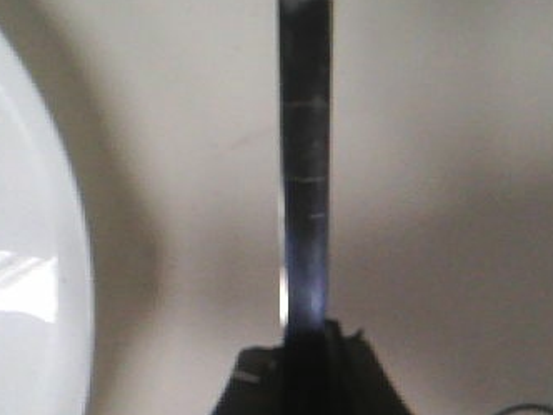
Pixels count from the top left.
Query: How far from the camera would you say point 162,350 is? Tell me briefly.
Result: Looking through the camera, point 162,350 is about 18.1 cm away.
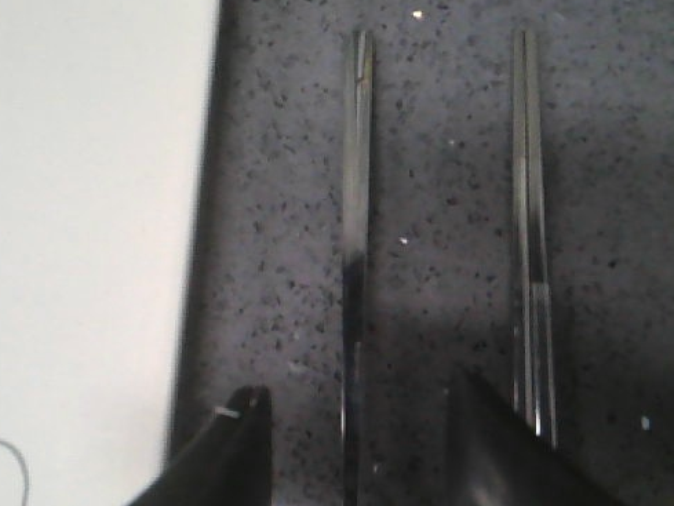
Query: How far from the camera would you say point 72,316 is? Tell me briefly.
Result: Looking through the camera, point 72,316 is about 19.2 cm away.
